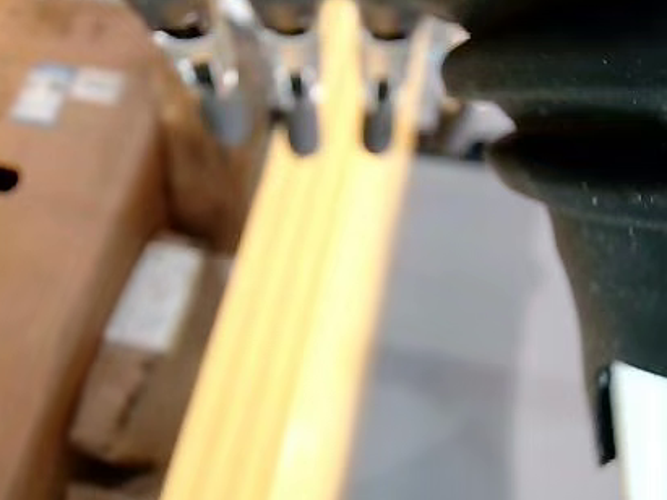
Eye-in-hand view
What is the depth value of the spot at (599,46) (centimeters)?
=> 4.9 cm
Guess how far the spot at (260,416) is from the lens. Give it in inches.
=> 8.9 in
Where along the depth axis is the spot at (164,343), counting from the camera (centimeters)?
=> 44.5 cm
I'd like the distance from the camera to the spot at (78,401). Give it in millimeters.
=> 425 mm
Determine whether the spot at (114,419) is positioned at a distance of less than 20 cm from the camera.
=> No
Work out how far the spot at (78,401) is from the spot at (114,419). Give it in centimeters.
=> 3.7 cm
